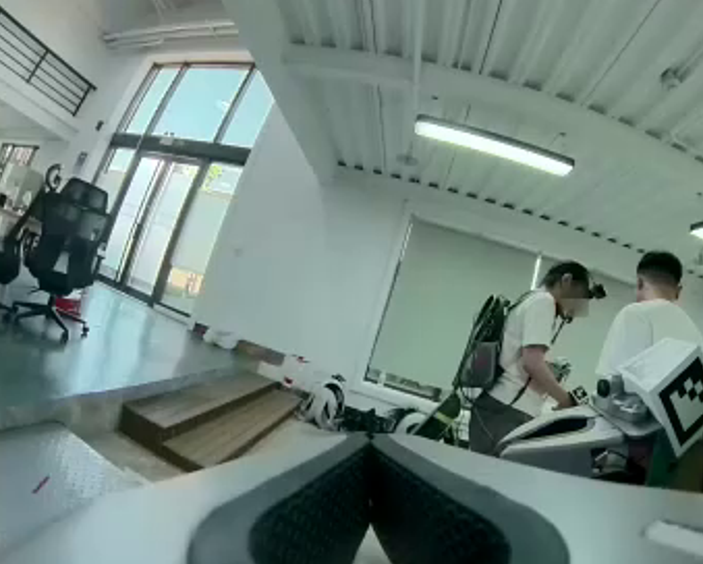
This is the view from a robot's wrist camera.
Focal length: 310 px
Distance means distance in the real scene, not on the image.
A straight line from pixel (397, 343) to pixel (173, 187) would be 429 cm long.
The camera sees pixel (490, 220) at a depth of 358 cm.
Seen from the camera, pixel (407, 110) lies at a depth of 241 cm.
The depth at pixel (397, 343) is 367 cm.
